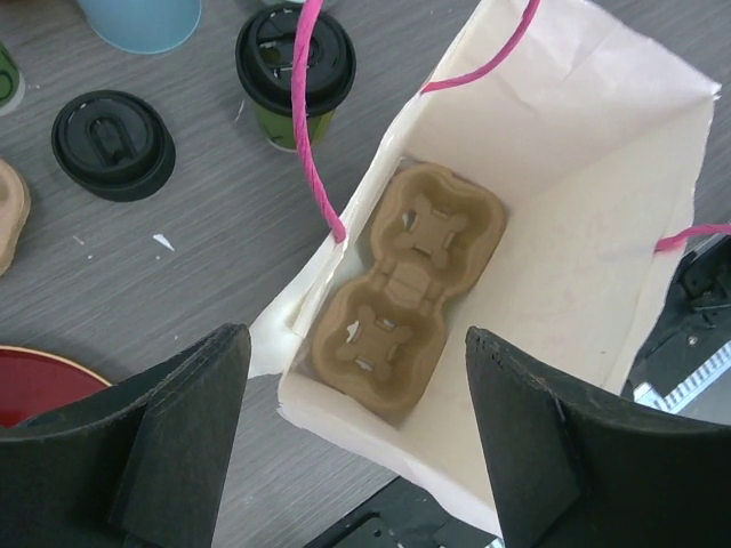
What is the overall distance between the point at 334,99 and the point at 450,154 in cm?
10.1

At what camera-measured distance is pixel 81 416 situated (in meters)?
0.073

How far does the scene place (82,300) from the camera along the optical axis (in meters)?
0.382

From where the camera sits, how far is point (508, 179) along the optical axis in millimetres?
348

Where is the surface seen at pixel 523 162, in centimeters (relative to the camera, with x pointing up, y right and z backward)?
(8.0, 11.1, -31.6)

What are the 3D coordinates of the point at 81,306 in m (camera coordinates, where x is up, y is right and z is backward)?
(-0.026, -0.245, -0.382)

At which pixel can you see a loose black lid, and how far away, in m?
(111,143), 0.364 m

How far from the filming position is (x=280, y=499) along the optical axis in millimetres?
394

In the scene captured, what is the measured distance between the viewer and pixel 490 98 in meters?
0.269

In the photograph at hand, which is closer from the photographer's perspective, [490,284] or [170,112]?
[490,284]

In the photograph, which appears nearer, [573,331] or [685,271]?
[573,331]

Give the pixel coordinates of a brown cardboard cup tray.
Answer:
(401, 285)

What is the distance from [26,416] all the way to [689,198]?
0.474 metres

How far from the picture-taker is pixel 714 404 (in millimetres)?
490

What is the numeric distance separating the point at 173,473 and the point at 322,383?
314mm

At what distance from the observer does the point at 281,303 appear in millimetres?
162

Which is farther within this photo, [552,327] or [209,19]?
[209,19]

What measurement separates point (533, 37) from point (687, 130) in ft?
0.276

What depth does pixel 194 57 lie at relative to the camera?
1.400 feet
